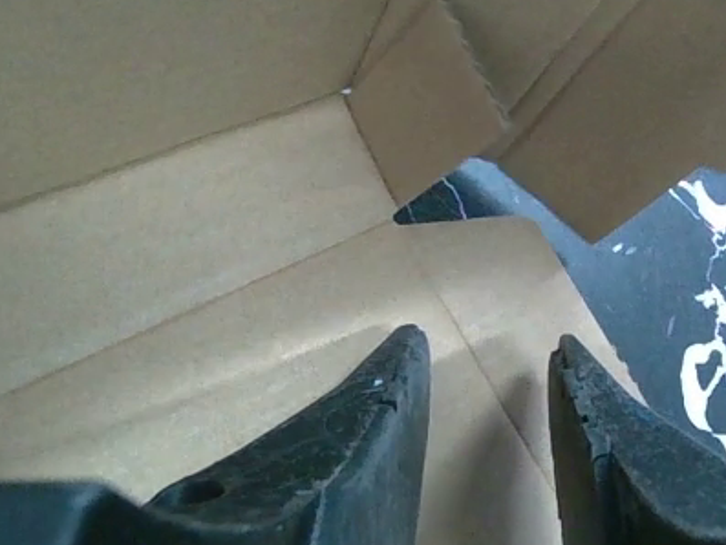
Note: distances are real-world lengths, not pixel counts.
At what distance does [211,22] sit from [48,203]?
1.77 inches

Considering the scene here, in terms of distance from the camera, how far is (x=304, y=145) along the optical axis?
0.158m

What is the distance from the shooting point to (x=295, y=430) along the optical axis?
10.0cm

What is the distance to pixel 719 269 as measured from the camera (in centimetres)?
18.3

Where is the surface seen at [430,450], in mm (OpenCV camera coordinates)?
(13, 33, 145)

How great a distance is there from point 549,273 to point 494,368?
0.088ft

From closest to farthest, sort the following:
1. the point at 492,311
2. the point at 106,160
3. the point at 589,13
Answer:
the point at 589,13
the point at 106,160
the point at 492,311

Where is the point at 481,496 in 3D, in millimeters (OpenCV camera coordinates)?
(22, 41, 145)

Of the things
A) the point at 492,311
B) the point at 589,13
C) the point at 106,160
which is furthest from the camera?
the point at 492,311

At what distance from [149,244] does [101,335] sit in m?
0.017

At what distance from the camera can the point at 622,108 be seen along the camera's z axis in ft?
0.418

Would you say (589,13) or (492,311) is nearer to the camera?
(589,13)

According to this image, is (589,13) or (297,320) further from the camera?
(297,320)

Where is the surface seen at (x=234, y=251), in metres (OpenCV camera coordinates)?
(-0.022, -0.004, 0.148)

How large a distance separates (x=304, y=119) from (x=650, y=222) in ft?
0.278

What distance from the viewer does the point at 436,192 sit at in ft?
0.548

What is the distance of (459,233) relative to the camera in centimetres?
16.4

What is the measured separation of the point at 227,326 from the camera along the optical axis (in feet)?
0.472

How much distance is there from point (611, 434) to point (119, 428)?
79 mm

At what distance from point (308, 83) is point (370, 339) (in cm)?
4.9

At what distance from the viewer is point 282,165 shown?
0.511 ft

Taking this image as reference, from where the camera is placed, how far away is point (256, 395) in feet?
0.462

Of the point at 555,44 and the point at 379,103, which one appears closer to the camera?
the point at 555,44
